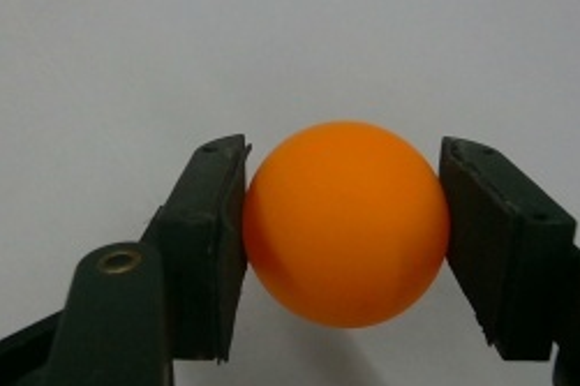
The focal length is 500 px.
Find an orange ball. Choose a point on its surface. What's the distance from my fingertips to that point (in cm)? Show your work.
Where the fingertips would meet: pixel (341, 176), depth ≈ 11.2 cm
Orange ball: pixel (345, 227), depth ≈ 7.9 cm
Ahead = object depth - fingertip depth = 7.9 - 11.2 = -3.3 cm
Right of the fingertips ≈ -0.2 cm
Down from the fingertips ≈ 0.6 cm
Straight-line distance = √(ahead² + right² + down²) = √((-3.3)² + (-0.2)² + 0.6²) = 3.4 cm
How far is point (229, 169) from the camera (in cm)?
8.9
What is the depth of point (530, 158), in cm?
17.4
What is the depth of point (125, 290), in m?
0.062
